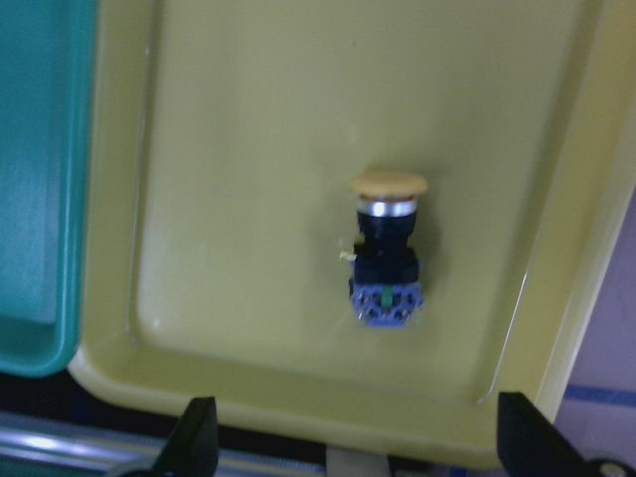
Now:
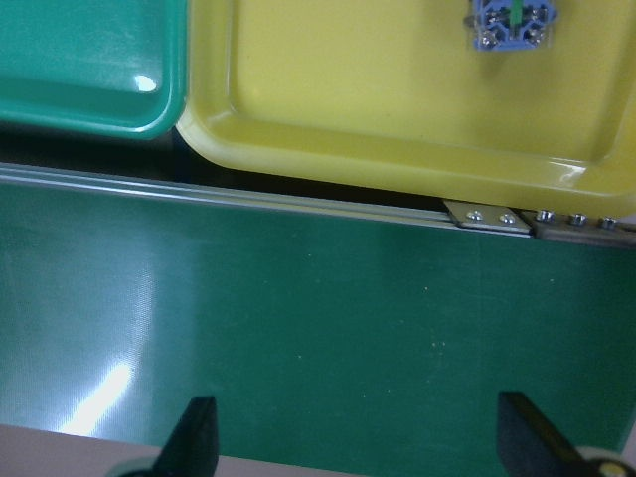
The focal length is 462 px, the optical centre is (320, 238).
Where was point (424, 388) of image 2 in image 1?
out of view
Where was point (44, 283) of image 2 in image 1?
out of view
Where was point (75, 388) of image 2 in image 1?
out of view
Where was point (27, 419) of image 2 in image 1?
out of view
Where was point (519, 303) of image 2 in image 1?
out of view
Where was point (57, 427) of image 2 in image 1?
out of view
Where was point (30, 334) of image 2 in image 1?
out of view
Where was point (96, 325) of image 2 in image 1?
out of view
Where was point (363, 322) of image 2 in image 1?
out of view
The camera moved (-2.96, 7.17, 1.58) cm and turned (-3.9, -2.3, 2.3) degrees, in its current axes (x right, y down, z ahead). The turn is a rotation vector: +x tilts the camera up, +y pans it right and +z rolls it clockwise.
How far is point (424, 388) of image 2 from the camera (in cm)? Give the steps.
In image 1: out of view, so can't triangulate
Depth by eye: about 23.6 cm
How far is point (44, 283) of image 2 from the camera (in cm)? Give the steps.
In image 1: out of view, so can't triangulate
Depth by eye: about 23.4 cm
